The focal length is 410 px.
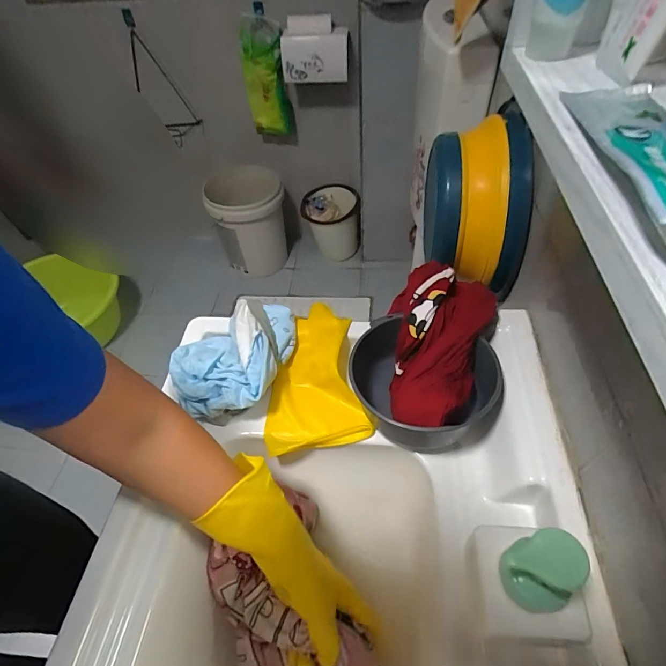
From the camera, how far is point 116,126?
1.560 m

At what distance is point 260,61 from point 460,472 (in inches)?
54.41

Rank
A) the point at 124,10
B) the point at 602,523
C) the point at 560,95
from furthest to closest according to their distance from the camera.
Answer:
the point at 124,10 → the point at 602,523 → the point at 560,95

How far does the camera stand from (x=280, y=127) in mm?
1528

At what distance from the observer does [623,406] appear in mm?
324

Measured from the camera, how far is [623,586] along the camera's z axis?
0.312 m

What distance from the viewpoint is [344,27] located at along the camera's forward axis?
1.149 m

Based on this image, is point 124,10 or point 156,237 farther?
point 156,237

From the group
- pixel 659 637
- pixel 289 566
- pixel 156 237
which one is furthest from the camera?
pixel 156 237

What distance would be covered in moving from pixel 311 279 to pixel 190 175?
66.0 cm

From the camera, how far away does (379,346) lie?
542mm

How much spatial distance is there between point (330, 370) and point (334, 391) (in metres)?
0.026

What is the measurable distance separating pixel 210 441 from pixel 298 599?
0.182m

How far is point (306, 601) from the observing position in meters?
0.405

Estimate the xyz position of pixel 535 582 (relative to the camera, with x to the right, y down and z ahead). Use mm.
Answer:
(144, 177, 288)

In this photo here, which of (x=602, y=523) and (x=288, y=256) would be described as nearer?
(x=602, y=523)

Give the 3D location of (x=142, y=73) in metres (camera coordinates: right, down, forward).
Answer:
(-0.666, -0.908, 1.419)

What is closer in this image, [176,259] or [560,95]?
[560,95]

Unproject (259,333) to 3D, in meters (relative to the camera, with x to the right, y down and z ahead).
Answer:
(-0.090, 0.001, 0.499)

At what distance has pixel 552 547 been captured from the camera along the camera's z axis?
10.26 inches

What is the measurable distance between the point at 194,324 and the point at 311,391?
0.199m

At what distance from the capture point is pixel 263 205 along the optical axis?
1.534 m

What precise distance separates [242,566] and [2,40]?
187.5 cm
